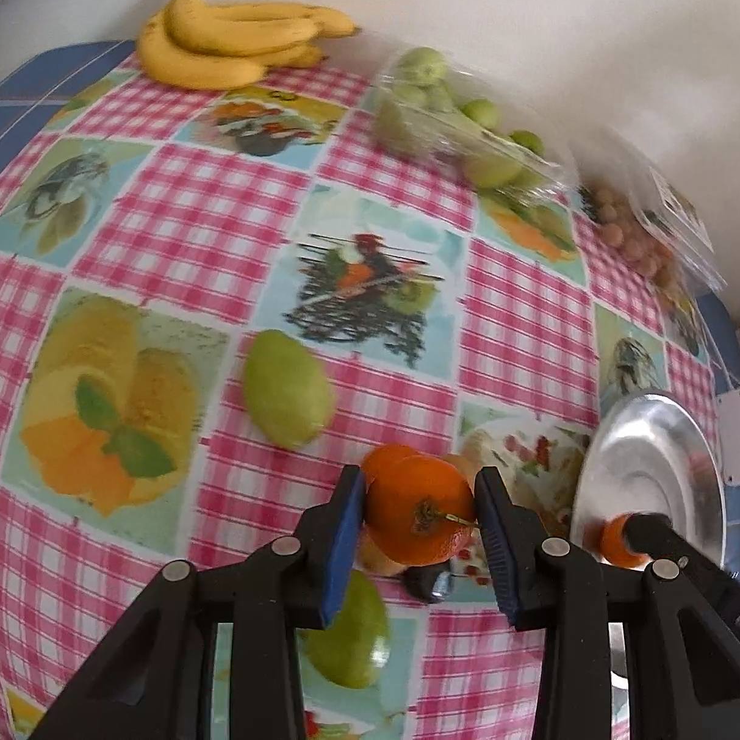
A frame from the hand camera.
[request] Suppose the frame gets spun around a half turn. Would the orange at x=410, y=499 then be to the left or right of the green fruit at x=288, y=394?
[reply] Left
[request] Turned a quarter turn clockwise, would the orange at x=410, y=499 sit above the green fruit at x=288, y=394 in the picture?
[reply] No
